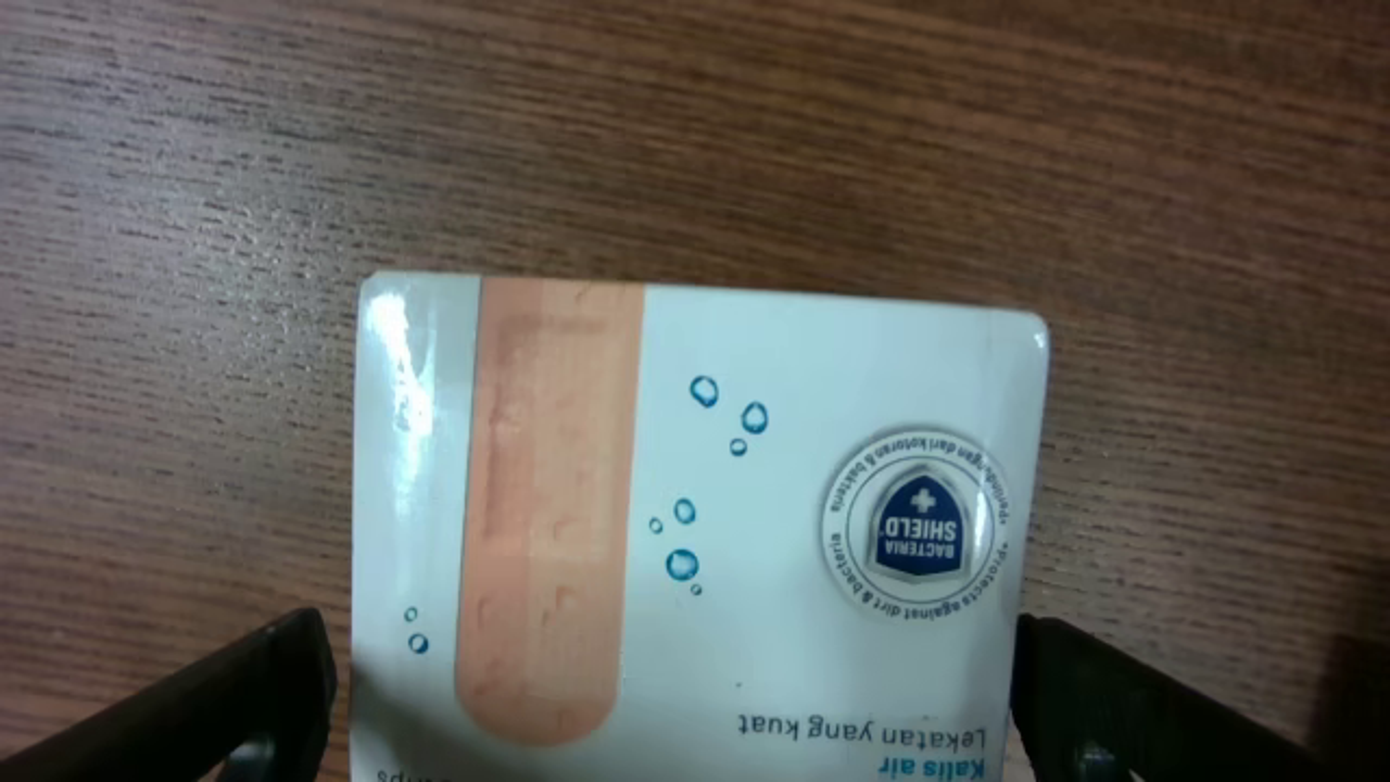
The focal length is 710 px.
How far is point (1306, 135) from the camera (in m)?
0.114
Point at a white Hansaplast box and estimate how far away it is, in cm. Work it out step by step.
Location: (691, 478)
Opposite edges: (355, 527), (1024, 534)
Span in the image = √((1024 - 355)² + (534 - 527)²) = 669 px
Actual span ≈ 7.8 cm
Distance from the camera = focal length × actual span / span in the image = 710 × 7.8 / 669 = 8.3 cm
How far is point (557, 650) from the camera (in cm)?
8.2
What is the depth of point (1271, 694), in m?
0.117
